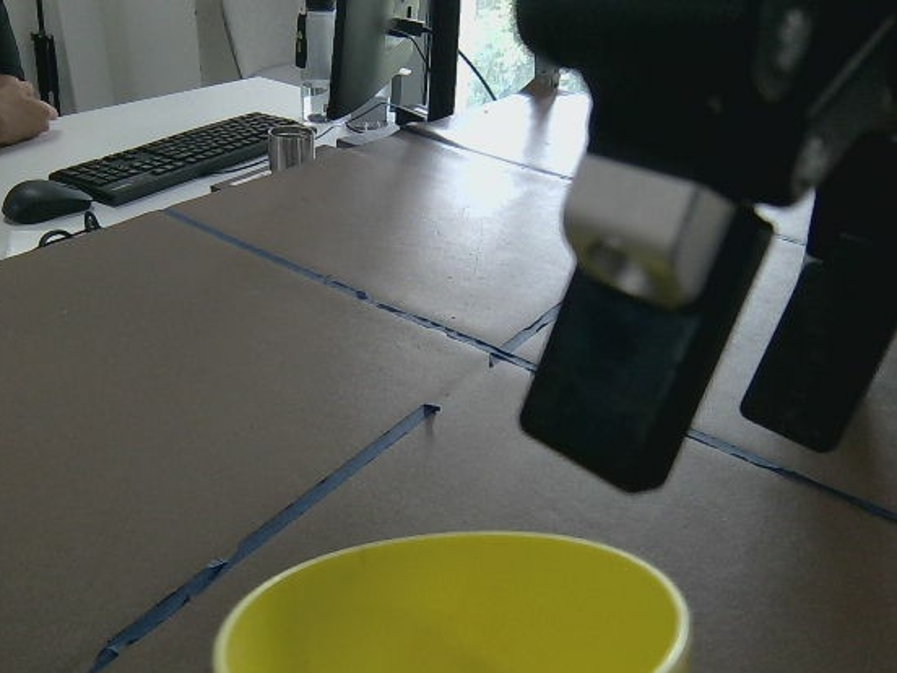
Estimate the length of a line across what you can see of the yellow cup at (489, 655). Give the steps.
Physical span ≈ 8.0 cm
Edge pixels: (213, 655), (688, 655)
Apparent span = 688 - 213 = 475 px
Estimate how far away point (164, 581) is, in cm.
36.9
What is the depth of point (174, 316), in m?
0.584
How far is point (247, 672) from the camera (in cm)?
14.0
